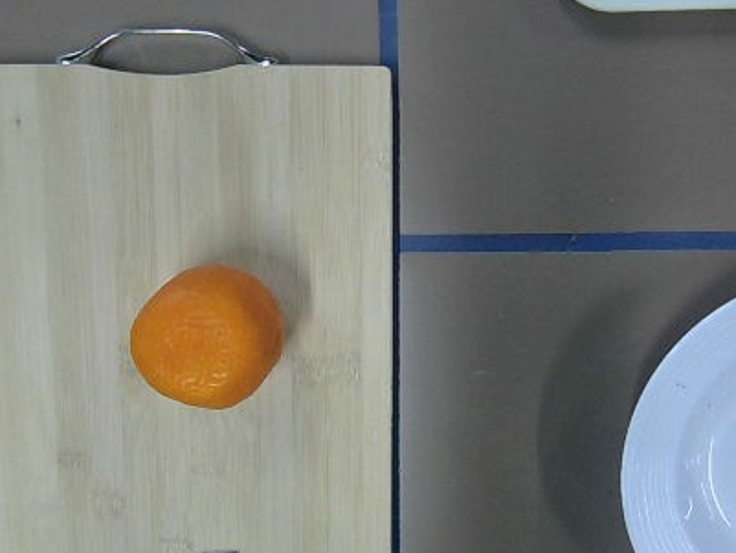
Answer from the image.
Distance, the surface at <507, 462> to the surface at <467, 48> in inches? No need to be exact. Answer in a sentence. The straight-line distance between the surface at <507, 462> and the surface at <467, 48> is 9 inches.
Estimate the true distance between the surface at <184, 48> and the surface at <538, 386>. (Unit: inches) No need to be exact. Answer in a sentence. A string stretched from the surface at <184, 48> to the surface at <538, 386> would measure 11 inches.
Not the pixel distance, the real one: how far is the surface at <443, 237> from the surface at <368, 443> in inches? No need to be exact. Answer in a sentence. As the crow flies, the surface at <443, 237> to the surface at <368, 443> is 5 inches.
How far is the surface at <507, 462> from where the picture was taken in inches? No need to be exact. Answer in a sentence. The surface at <507, 462> has a depth from the camera of 19 inches.
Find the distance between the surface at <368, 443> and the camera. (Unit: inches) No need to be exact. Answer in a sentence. From where the picture was taken, the surface at <368, 443> is about 19 inches away.
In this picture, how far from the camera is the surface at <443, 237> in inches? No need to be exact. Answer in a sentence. The range from the camera to the surface at <443, 237> is 19 inches.
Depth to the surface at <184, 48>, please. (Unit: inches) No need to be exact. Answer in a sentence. From the look of it, the surface at <184, 48> is 18 inches from the camera.
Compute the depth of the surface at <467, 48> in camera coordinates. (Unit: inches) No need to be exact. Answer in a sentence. The surface at <467, 48> has a depth from the camera of 18 inches.
